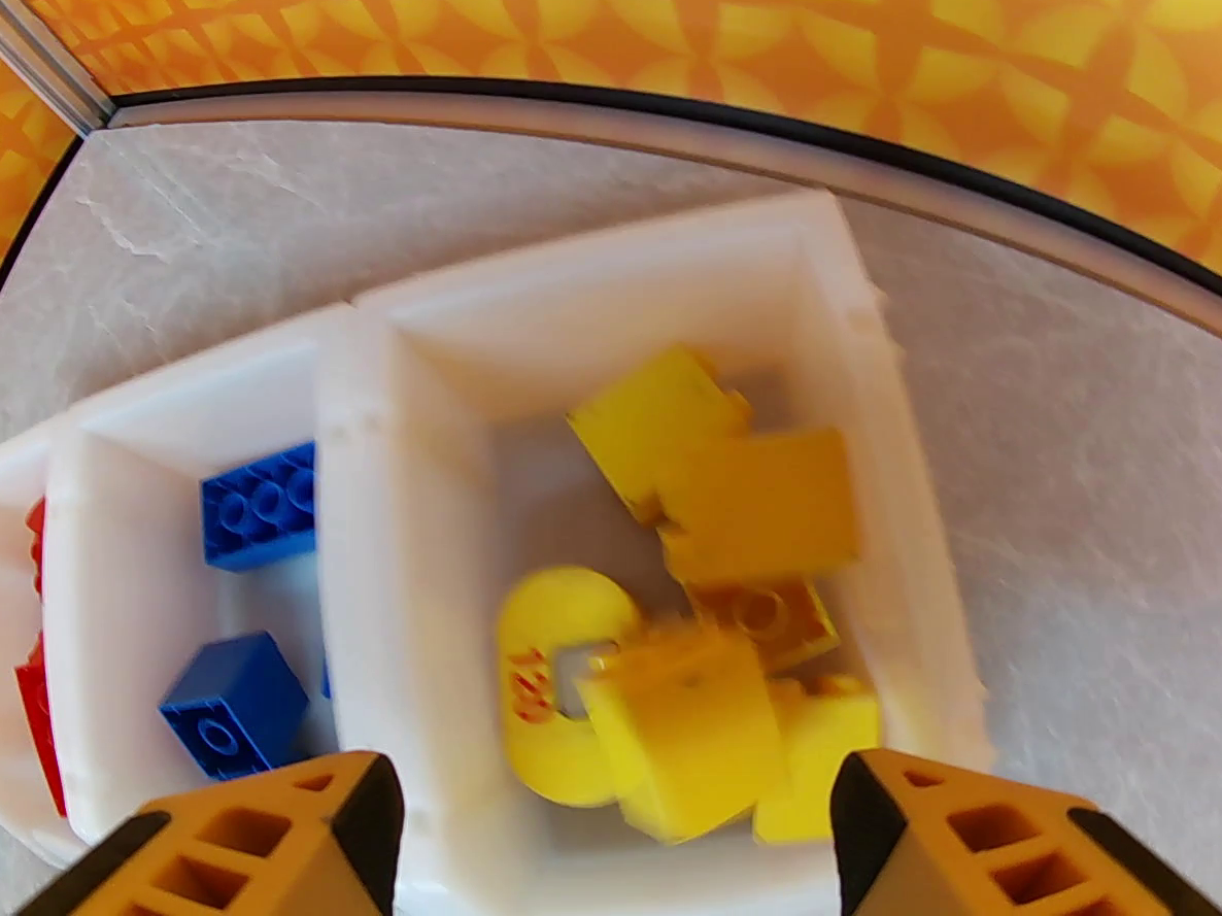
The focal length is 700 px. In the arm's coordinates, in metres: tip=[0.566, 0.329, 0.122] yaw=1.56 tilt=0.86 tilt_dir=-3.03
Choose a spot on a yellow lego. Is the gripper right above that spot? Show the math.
Yellow lego: at (677, 738)
Going straight down, the gripper lands at: (649, 736)
Offset right in the picture ≈ 0.007 m
Offset up in the picture ≈ -0.001 m
Picture right, in the arm's axes = (cos(yaw), sin(yaw)) = (cos(1.56), sin(1.56)) = (0.011, 1.000)
Picture up, in the arm's axes = (-sin(yaw), cos(yaw)) = (-1.000, 0.011)
Move = offset right · picture right + offset up · picture up = 0.007 · (0.011, 1.000) + (-0.001) · (-1.000, 0.011) = (0.001, 0.007) m
New position = tip + move = (0.566, 0.329) + (0.001, 0.007) = (0.567, 0.336) m
Length of the move = √(0.001² + 0.007²) = 0.007 m
Lined up (within 0.02 m)? 0.007 < 0.02, so yes
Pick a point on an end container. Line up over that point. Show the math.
End container: at (593, 300)
Going straight down, the gripper lands at: (649, 736)
Offset right in the picture ≈ -0.008 m
Offset up in the picture ≈ 0.101 m
Picture right, in the arm's axes = (cos(yaw), sin(yaw)) = (cos(1.56), sin(1.56)) = (0.011, 1.000)
Picture up, in the arm's axes = (-sin(yaw), cos(yaw)) = (-1.000, 0.011)
Move = offset right · picture right + offset up · picture up = -0.008 · (0.011, 1.000) + 0.101 · (-1.000, 0.011) = (-0.101, -0.007) m
New position = tip + move = (0.566, 0.329) + (-0.101, -0.007) = (0.465, 0.322) m
Length of the move = √((-0.101)² + (-0.007)²) = 0.101 m
Lined up to begin with (within 0.02 m)? 0.101 ≥ 0.02, so no
